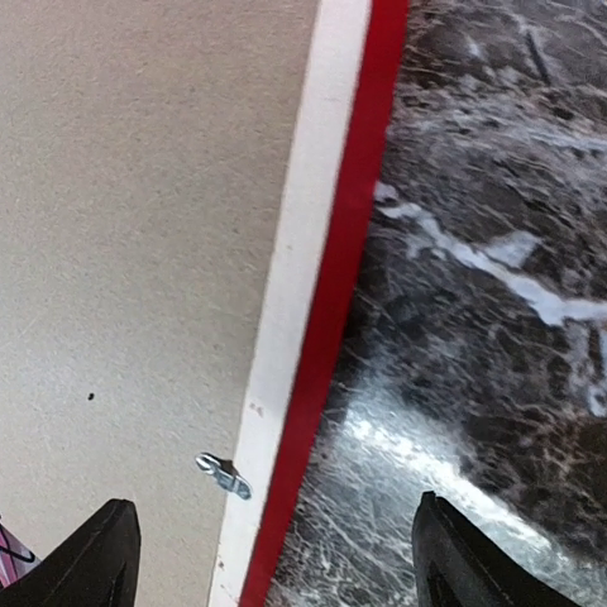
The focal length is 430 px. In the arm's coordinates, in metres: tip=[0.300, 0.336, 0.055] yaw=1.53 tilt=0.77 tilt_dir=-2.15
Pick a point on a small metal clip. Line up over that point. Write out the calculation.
Small metal clip: pixel (223, 471)
Going straight down, the gripper lands at: (363, 464)
Error right in the picture ≈ -0.042 m
Error up in the picture ≈ -0.007 m
Picture right, in the arm's axes = (cos(yaw), sin(yaw)) = (cos(1.53), sin(1.53)) = (0.041, 0.999)
Picture up, in the arm's axes = (-sin(yaw), cos(yaw)) = (-0.999, 0.041)
Move = error right * picture right + error up * picture up = -0.042 * (0.041, 0.999) + (-0.007) * (-0.999, 0.041) = (0.005, -0.042) m
Target = tip + move = (0.300, 0.336) + (0.005, -0.042) = (0.305, 0.294) m
Distance to move = sqrt(0.005^2 + (-0.042)^2) = 0.042 m
Lined up to begin with (within 0.02 m)? 0.042 >= 0.02, so no
